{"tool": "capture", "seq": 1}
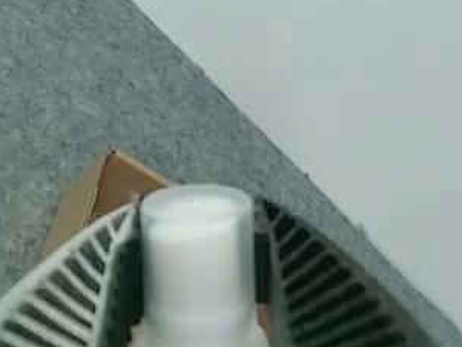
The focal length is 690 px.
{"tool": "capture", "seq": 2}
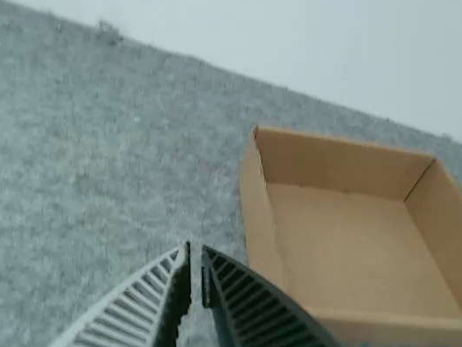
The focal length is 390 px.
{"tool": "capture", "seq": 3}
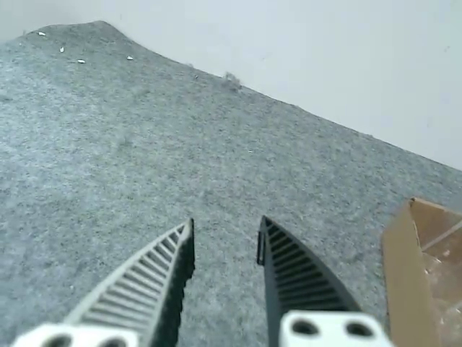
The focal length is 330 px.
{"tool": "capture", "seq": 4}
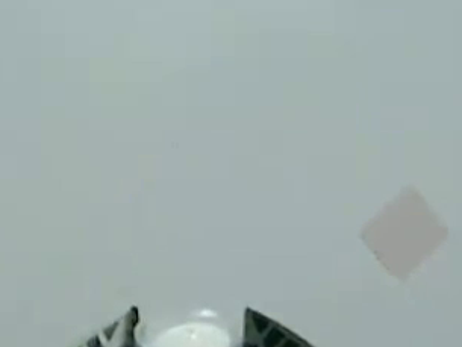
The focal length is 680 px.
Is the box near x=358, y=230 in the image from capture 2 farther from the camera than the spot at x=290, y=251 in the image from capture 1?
Yep.
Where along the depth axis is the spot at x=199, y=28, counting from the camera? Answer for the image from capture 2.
Approximately 51.5 centimeters.
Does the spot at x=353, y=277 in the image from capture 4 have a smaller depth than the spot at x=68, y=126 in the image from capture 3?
Nope.
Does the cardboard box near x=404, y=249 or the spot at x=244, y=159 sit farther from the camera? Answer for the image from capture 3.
The spot at x=244, y=159.
